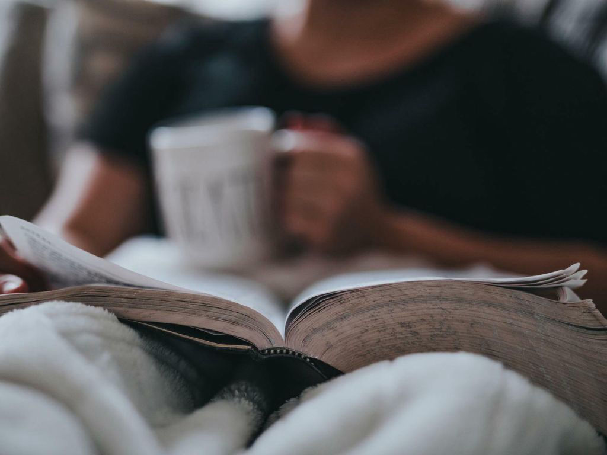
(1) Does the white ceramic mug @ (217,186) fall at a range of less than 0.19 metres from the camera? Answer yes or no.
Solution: No
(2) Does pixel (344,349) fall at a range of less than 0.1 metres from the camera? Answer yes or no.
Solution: No
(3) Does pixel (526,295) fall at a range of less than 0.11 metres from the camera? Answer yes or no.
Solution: No
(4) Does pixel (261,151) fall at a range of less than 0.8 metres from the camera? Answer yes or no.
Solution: Yes
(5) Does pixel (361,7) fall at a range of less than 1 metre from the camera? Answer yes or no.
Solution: Yes
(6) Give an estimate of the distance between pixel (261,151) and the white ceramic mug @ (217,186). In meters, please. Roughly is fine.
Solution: About 0.04 metres
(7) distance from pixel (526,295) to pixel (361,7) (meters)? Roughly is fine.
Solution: About 0.43 metres
